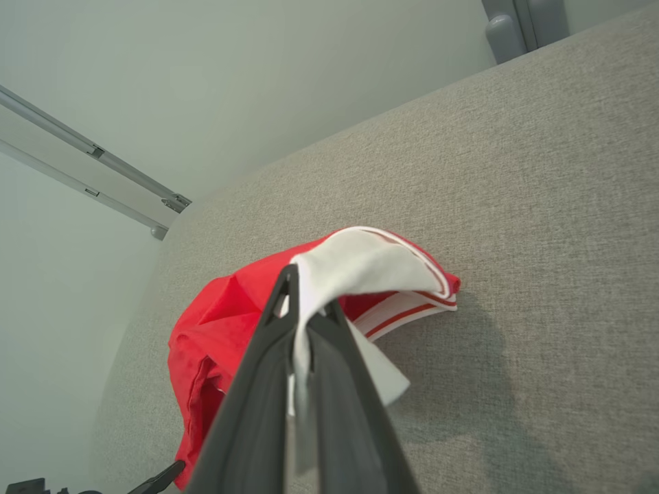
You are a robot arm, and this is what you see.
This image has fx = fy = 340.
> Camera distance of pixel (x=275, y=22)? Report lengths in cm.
53.1 cm
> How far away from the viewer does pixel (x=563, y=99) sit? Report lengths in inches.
9.8 in
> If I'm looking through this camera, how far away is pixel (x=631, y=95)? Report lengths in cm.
22.0 cm
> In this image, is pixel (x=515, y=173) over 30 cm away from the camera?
no
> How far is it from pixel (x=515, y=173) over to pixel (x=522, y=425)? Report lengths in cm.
15.4 cm
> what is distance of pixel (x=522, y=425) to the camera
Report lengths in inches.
6.9 in
